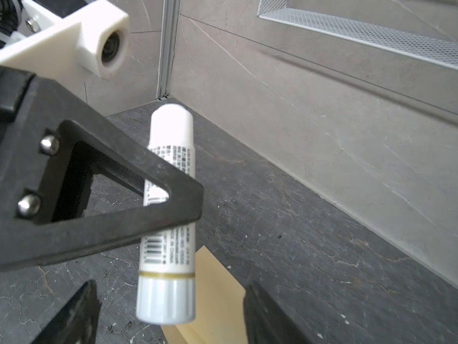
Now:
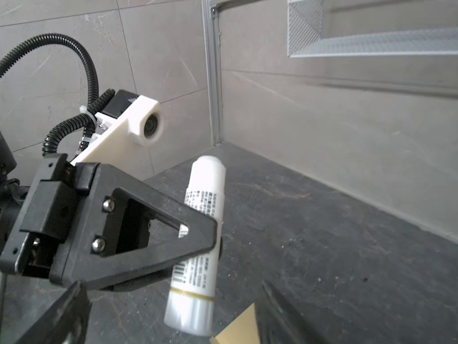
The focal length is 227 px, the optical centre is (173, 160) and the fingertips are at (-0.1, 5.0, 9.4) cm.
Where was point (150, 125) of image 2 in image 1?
[109, 47]
